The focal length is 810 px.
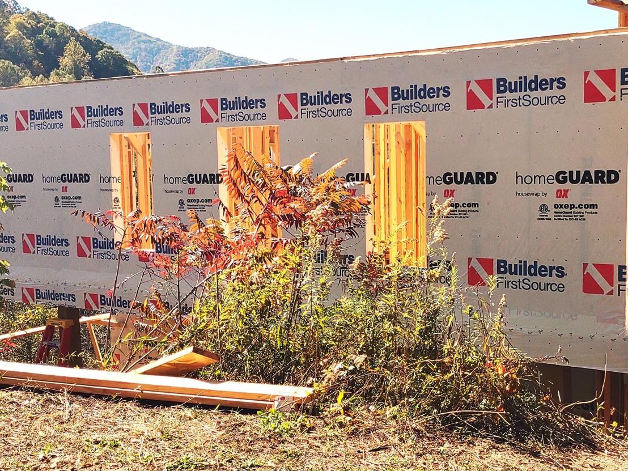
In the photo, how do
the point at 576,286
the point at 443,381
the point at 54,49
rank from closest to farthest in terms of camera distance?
the point at 443,381 → the point at 576,286 → the point at 54,49

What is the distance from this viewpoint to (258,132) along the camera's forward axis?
454 inches

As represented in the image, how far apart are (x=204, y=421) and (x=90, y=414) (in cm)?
80

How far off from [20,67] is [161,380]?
210 feet

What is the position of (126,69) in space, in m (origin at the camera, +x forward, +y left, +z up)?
(66.60, 14.75, 13.15)

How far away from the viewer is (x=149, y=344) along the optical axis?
8.38m

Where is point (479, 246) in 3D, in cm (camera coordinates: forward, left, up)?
(842, -176, -11)

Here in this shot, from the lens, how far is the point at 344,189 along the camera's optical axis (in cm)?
742

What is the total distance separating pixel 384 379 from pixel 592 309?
2.88m

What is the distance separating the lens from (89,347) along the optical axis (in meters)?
12.3

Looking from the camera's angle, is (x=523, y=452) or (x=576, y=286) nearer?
(x=523, y=452)

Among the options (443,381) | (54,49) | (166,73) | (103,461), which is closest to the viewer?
(103,461)

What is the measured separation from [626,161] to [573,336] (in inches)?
70.4

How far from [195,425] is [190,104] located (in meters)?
6.22

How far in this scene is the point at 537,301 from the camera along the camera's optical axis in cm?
801

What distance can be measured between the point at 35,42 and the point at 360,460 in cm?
6935

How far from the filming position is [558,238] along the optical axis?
25.7ft

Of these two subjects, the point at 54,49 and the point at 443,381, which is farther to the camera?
the point at 54,49

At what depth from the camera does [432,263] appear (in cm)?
891

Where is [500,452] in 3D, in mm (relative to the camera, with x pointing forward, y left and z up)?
(4978, -1174, -1367)

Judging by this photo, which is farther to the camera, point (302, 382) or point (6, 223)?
point (6, 223)

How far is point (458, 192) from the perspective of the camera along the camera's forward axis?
853 centimetres

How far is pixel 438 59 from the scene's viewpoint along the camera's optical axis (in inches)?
335
